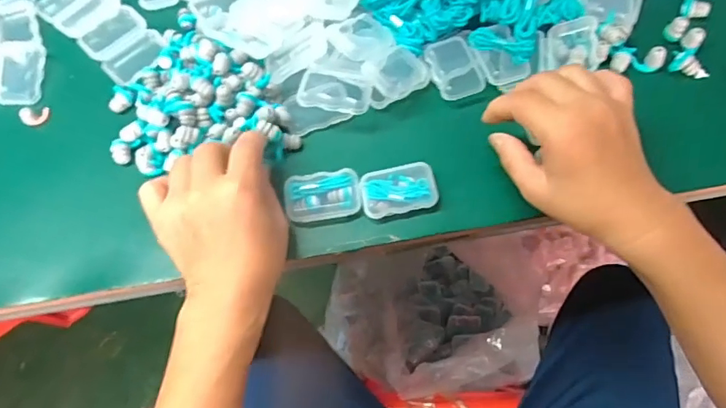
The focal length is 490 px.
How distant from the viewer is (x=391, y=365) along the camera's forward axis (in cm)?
58.7

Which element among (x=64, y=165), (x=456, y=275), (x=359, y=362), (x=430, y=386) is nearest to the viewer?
(x=64, y=165)

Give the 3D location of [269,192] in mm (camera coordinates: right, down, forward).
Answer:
(-65, -7, 347)

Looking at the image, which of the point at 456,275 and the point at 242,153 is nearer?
the point at 242,153

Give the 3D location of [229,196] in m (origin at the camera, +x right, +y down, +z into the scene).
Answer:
(-0.081, -0.004, 0.305)

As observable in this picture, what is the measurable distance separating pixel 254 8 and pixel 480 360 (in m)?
0.404

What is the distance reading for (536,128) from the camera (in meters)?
0.301

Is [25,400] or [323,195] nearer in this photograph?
[323,195]

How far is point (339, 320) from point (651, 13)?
65.3cm

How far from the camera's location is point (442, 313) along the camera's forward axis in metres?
0.805

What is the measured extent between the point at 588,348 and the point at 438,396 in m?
0.177

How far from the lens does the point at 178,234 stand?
1.027 feet

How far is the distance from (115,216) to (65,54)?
170 mm

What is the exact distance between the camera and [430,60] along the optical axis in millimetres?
410

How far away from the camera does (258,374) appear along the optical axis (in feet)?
1.767

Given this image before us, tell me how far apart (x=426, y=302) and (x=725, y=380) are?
0.559 meters

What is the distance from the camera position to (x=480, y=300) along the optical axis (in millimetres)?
820

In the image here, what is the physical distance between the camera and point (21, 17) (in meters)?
0.466

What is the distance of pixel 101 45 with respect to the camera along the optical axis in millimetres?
454

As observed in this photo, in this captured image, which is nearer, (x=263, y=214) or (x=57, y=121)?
(x=263, y=214)

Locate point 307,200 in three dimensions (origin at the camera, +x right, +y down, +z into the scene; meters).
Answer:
(-0.040, -0.002, 0.366)

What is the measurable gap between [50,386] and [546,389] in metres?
1.056

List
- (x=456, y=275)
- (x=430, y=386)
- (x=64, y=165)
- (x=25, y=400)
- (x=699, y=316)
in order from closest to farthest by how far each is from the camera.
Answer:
(x=699, y=316), (x=64, y=165), (x=430, y=386), (x=456, y=275), (x=25, y=400)
